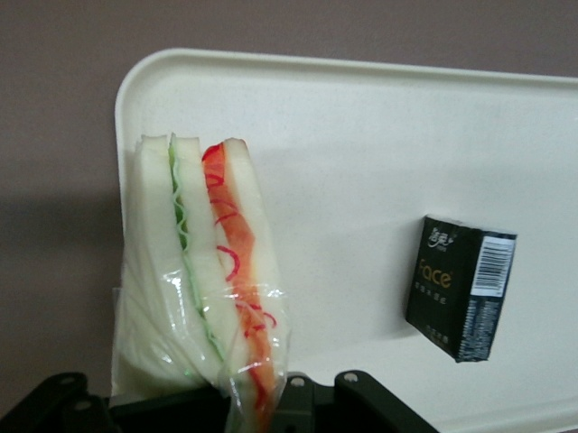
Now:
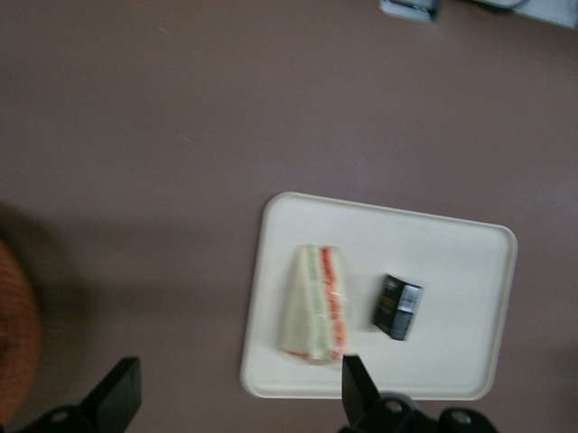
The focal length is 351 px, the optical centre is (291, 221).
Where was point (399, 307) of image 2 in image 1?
[474, 289]
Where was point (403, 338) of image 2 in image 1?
[485, 357]
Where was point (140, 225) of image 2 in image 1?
out of view
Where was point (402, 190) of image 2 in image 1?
[439, 30]
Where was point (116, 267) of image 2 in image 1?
out of view
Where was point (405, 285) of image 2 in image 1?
[482, 238]
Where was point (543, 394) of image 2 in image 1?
out of view
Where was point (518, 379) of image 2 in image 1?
out of view
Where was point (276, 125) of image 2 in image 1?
out of view
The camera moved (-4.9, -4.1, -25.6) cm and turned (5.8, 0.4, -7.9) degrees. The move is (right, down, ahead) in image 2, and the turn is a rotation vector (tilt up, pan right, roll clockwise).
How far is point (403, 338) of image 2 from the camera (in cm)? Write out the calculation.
Same point in image 1: (485, 357)
Lens distortion: small
With the camera's turn undone = (485, 357) rotated by (-5.8, -0.4, 7.9) degrees = (467, 426)
Shift in y = 426 - 338 = 88 px
Pixels from centre = 426 - 221 = 205 px
Depth = (focal length · move down - pixels from centre · move ahead) / shift = (351 · (-4.1) - 205 · (-25.6)) / 88 = (-1439.1 - (-5248)) / 88 = 3808.9 / 88 = 43.3 cm
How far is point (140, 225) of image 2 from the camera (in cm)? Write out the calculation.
Same point in image 1: out of view, so can't triangulate
Depth by eye ≈ 41.0 cm
